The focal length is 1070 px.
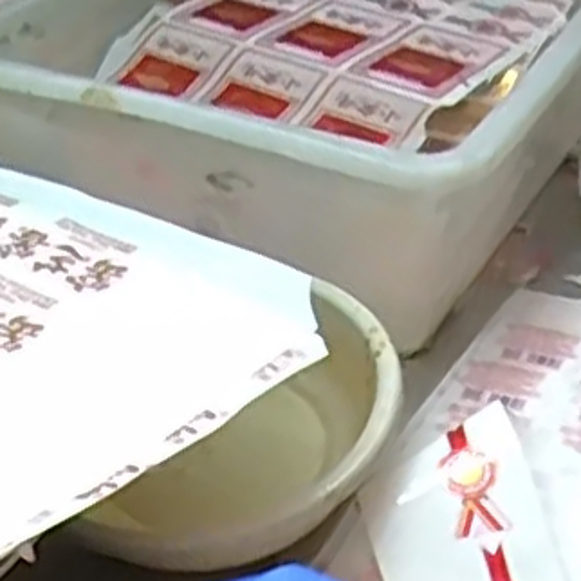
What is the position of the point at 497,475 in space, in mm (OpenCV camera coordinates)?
(96, 86, 493)

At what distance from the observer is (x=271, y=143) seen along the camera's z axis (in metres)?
0.549

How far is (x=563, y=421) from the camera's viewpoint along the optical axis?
568 millimetres

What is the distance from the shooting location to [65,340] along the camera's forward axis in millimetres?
445

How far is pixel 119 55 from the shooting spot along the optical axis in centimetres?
75.8

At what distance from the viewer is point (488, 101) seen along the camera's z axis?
0.686m

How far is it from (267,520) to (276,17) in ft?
1.429

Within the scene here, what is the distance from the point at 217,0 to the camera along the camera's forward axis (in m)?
0.795

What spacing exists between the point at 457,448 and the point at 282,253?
0.165 meters

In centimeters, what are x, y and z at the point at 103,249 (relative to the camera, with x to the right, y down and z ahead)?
(-8.7, -1.9, 49.9)

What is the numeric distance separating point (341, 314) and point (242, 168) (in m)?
0.101

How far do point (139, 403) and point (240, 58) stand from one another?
380mm

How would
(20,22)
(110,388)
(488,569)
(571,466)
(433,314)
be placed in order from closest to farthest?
1. (110,388)
2. (488,569)
3. (571,466)
4. (433,314)
5. (20,22)

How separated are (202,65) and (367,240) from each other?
217 millimetres

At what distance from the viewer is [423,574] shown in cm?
47.7

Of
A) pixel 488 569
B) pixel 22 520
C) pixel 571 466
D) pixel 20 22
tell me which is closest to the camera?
pixel 22 520

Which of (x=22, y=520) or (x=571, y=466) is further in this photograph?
(x=571, y=466)

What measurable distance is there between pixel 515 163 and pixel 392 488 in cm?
26.0

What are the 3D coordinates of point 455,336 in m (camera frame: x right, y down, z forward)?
(0.103, 0.029, 0.669)

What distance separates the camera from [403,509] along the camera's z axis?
492 mm

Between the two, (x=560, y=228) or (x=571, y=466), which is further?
(x=560, y=228)

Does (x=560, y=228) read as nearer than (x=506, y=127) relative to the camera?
No

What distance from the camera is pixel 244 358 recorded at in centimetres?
43.0
